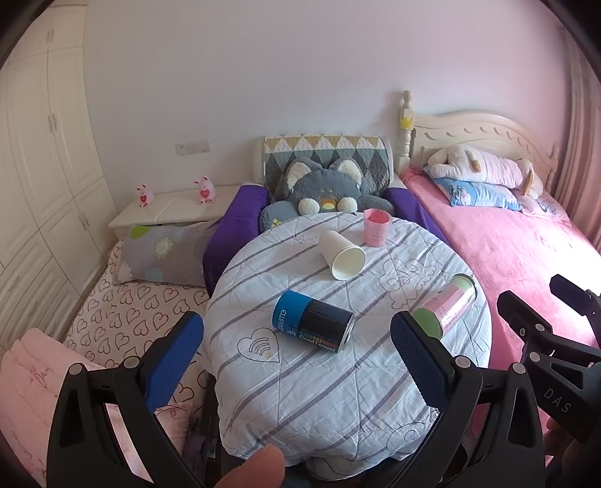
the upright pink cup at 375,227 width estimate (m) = 0.055
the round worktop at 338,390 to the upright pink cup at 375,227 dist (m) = 0.347
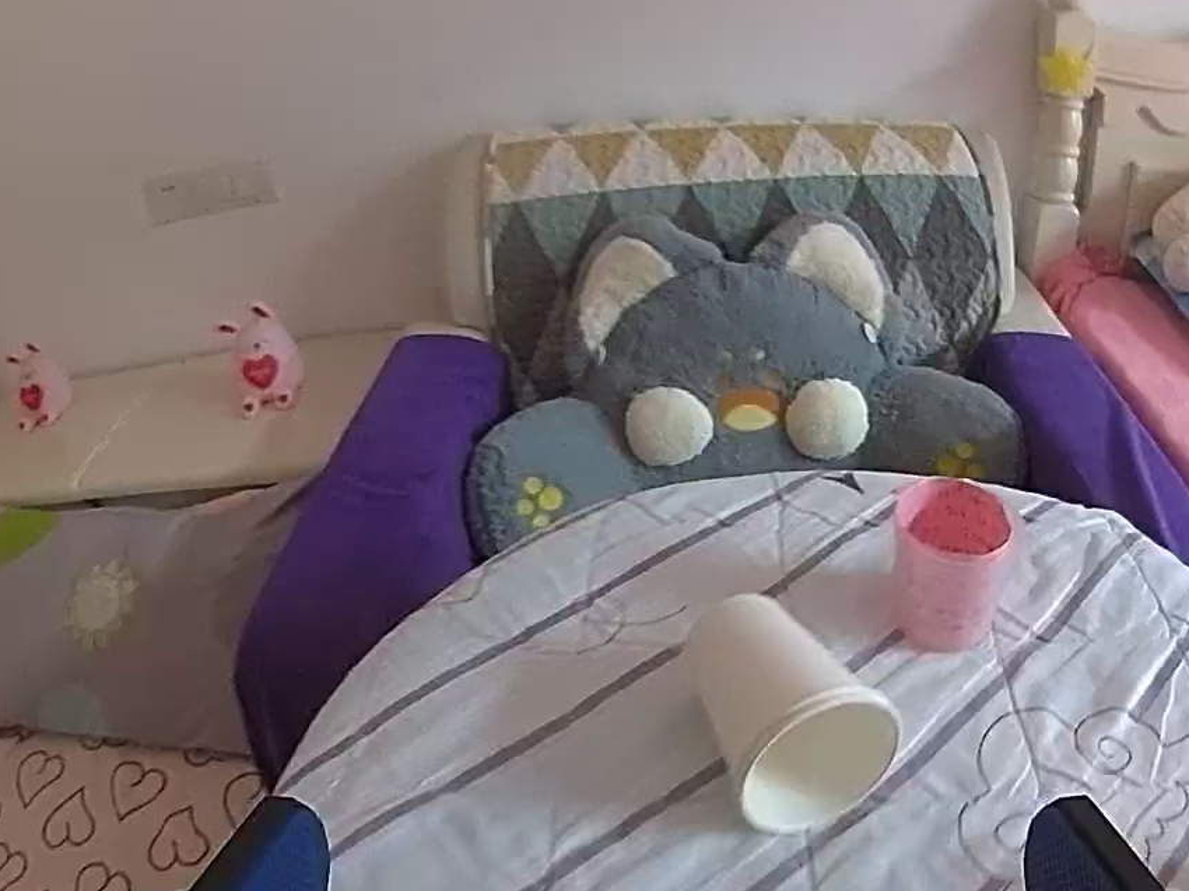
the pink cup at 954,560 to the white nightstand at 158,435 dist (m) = 1.250
